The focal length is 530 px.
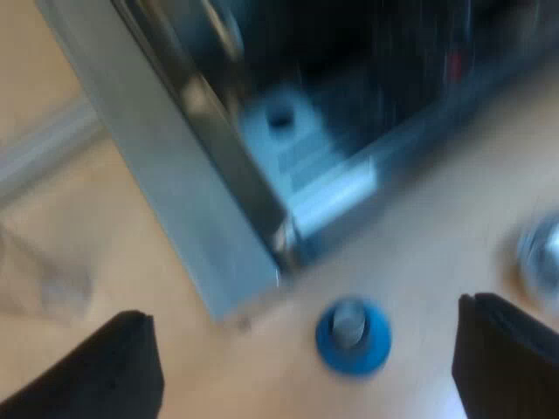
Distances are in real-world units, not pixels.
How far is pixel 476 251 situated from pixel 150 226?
24.5 centimetres

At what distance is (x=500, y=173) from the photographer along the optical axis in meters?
0.386

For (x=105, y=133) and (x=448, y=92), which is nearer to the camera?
(x=448, y=92)

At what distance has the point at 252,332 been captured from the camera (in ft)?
1.236

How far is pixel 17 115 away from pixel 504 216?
0.414 meters

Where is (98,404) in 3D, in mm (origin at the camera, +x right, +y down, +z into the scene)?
(-32, 31, 90)

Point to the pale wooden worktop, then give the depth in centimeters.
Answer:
(418, 254), 37.7 centimeters

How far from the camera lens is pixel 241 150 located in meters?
0.359

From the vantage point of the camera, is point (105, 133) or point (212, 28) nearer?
point (212, 28)

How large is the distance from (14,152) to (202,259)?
0.666 feet

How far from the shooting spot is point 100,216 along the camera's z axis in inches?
16.85

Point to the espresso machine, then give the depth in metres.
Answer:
[196, 209], 0.355 metres

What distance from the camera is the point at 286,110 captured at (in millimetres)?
363

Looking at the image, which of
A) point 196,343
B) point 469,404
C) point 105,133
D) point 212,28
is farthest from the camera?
point 105,133

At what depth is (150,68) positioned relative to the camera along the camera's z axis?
0.394m

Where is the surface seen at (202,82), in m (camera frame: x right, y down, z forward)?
(-0.060, -0.100, 0.377)

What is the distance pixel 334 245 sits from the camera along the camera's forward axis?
367mm

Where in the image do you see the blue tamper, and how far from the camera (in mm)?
[352,336], 301 mm

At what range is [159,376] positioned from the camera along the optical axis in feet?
0.402

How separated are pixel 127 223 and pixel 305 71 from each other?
0.183m
